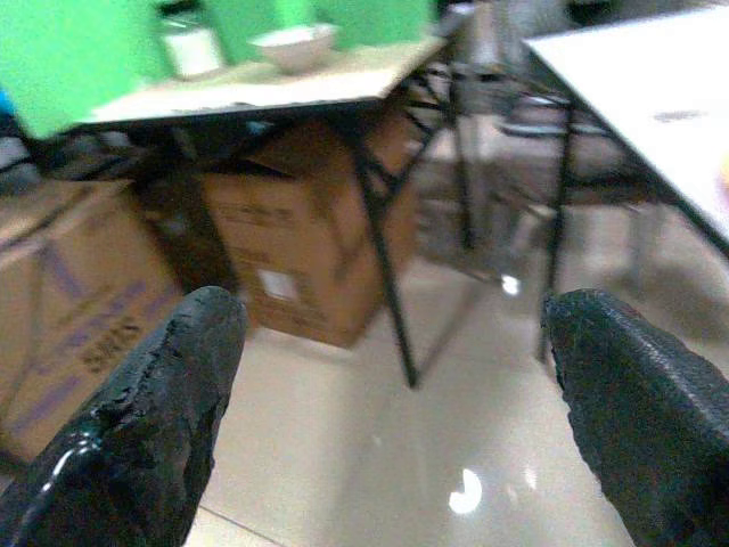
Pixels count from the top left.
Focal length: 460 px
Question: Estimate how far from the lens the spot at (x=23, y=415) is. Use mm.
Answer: Around 909 mm.

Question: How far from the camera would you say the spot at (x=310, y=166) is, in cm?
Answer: 91.0 cm or so.

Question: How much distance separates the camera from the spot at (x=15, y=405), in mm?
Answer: 897 mm from the camera.

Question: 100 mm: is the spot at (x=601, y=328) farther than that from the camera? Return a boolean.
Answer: false

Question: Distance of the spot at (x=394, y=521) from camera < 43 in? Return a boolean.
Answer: true

